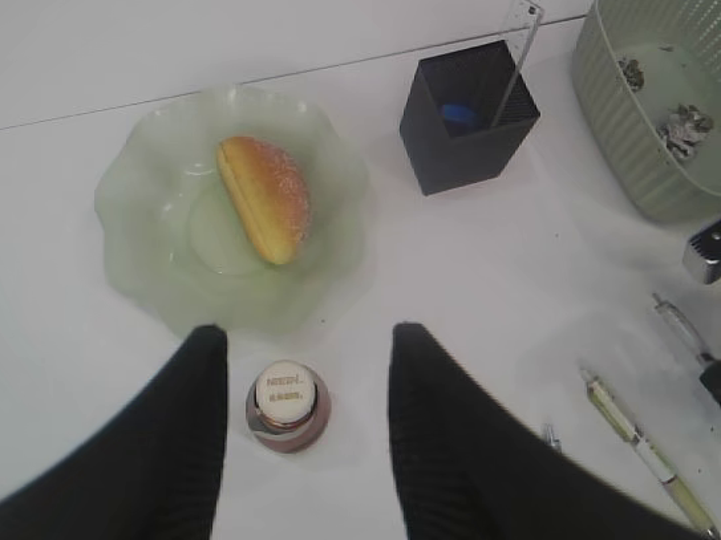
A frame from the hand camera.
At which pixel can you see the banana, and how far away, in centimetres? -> Can't see any banana
